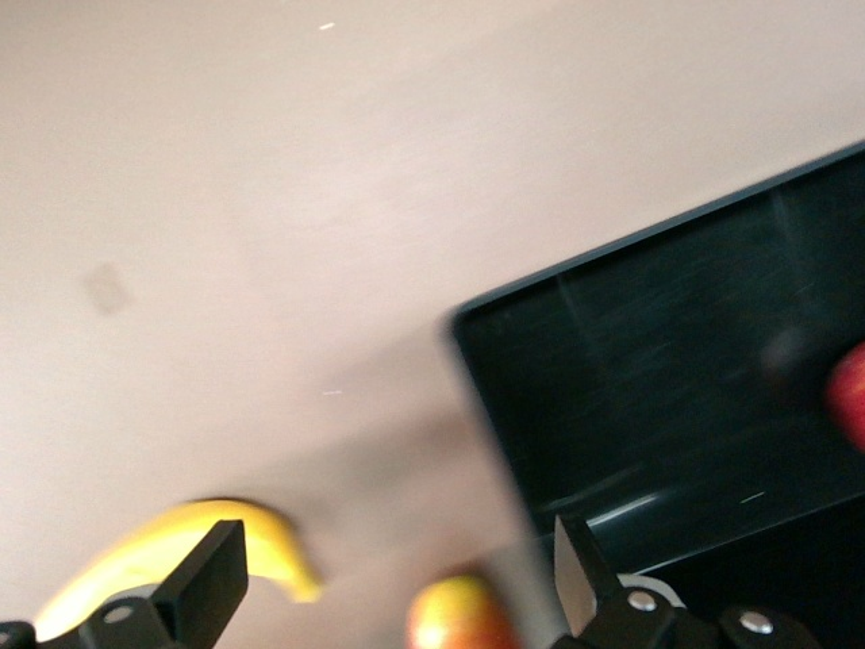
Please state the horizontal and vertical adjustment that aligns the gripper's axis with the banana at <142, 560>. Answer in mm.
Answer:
176 millimeters to the left, 98 millimeters down.
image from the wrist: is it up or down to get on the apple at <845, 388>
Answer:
Up.
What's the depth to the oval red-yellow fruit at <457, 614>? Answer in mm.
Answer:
325 millimeters.
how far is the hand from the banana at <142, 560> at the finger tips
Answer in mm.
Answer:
255 millimeters.
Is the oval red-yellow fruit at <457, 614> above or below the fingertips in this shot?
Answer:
Below.
